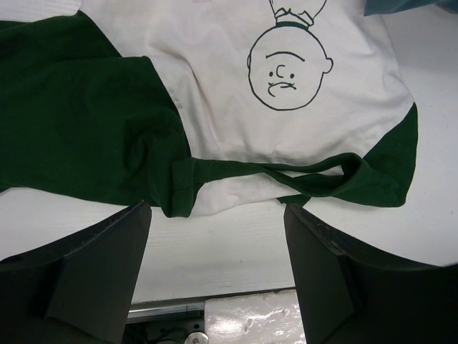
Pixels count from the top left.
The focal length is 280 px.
Q1. In 3D, how far are the fingertips from the t-shirt at pixel (236, 107)? A rough figure will do.
A1. I estimate 0.18 meters.

